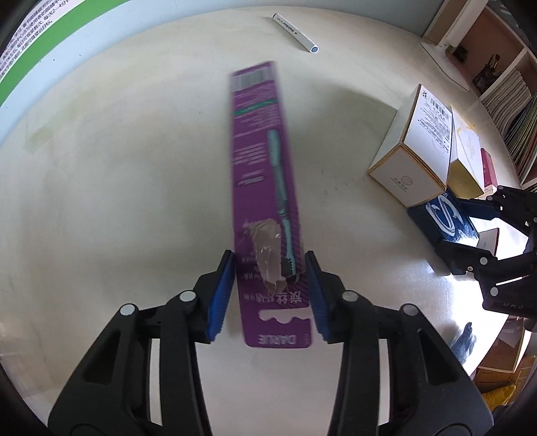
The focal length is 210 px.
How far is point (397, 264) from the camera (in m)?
0.126
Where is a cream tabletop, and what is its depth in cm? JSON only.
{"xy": [116, 201], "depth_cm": 11.8}
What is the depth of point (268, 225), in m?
0.108
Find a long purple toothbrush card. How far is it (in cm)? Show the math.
Position in the image: (265, 187)
Edges: (232, 209), (297, 203)
Size in pixels = √((297 - 232)² + (209 - 203)²) = 65 px
True size ≈ 3.8 cm
Depth = focal length × true size / size in pixels = 210 × 3.8 / 65 = 12.3 cm
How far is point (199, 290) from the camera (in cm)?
8.2
